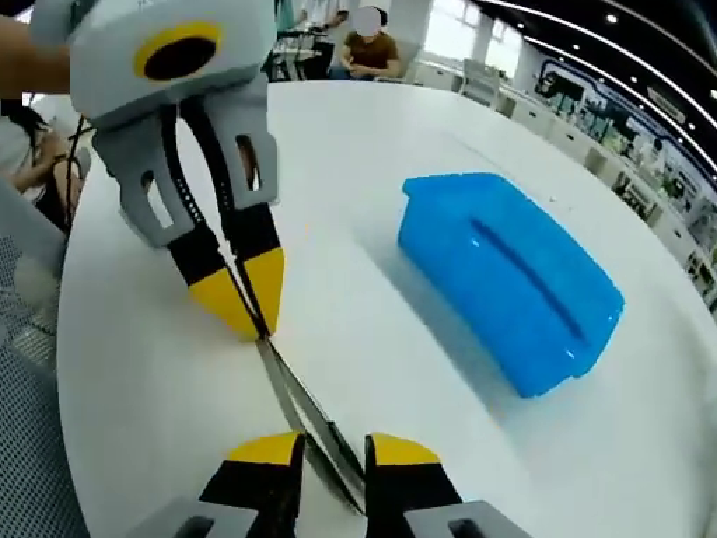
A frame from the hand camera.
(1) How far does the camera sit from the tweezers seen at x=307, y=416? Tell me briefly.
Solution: Looks like 13.9 cm.
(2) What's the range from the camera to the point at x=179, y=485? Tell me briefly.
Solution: Estimated at 9.8 cm.
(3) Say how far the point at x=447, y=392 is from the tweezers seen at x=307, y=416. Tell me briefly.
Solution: ~8.4 cm
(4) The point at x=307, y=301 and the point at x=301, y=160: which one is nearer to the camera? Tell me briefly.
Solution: Looks like the point at x=307, y=301.
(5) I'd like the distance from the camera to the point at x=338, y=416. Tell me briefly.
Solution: 14.3 cm from the camera.
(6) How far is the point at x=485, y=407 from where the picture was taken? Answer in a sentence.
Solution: I'd say 15.8 cm.
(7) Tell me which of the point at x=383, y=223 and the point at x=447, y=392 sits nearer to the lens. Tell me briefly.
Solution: Should be the point at x=447, y=392.
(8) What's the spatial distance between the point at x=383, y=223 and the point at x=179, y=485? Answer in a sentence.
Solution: I'd say 25.0 cm.
